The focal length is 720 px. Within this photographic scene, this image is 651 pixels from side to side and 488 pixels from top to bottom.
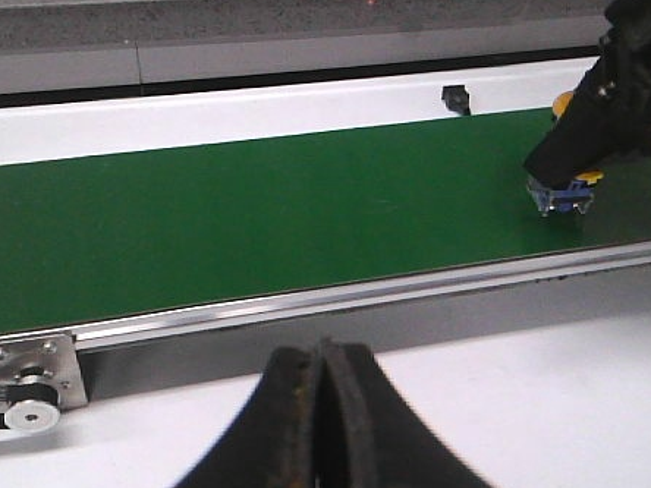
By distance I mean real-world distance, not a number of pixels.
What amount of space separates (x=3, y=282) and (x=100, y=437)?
104 mm

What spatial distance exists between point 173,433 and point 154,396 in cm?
2.9

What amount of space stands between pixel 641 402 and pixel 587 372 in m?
0.034

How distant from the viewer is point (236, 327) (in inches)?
16.50

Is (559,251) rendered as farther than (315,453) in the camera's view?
Yes

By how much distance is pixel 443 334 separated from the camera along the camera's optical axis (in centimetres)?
48.0

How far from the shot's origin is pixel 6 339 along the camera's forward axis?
0.379 m

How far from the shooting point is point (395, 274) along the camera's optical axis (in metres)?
0.424

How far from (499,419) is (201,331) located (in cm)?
18.5

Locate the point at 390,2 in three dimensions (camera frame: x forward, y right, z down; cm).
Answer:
(65.0, 5.9, -22.0)

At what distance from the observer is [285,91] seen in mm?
685

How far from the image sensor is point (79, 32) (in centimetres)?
61.3

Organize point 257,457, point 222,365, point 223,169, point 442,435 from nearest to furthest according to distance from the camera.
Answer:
1. point 257,457
2. point 442,435
3. point 222,365
4. point 223,169

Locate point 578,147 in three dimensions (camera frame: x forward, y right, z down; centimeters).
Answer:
(40.5, 14.2, -5.4)

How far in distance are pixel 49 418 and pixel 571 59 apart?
614mm

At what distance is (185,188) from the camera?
473 mm

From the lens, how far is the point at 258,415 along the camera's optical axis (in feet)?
0.309

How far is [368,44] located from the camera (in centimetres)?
68.8

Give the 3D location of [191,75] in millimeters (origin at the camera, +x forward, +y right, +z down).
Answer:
(673, -126, -159)

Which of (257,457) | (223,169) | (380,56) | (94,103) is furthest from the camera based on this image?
(380,56)

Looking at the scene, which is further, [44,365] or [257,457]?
[44,365]

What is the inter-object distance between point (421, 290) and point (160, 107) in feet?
1.124

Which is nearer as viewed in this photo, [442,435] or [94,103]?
[442,435]
